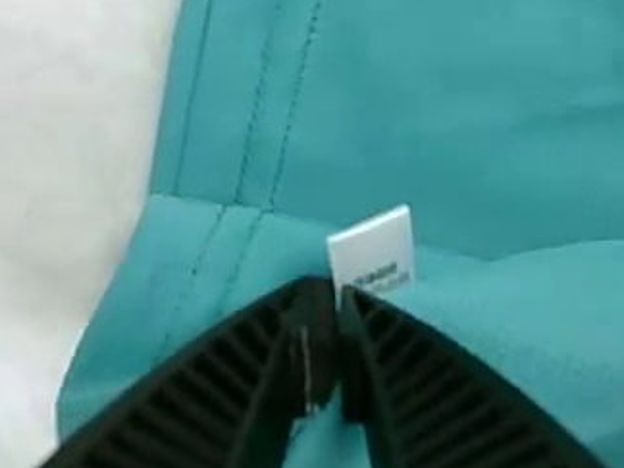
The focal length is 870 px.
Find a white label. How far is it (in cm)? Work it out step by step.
Location: (372, 253)
Opposite edges: (327, 263), (414, 242)
Apparent size = √((414 - 327)² + (263 - 242)²) = 89 px
True size ≈ 1.7 cm
Distance = focal length · true size / apparent size = 870 · 1.7 / 89 = 16.6 cm
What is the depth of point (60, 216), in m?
0.18
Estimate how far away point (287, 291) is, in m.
0.13
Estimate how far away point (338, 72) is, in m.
0.16
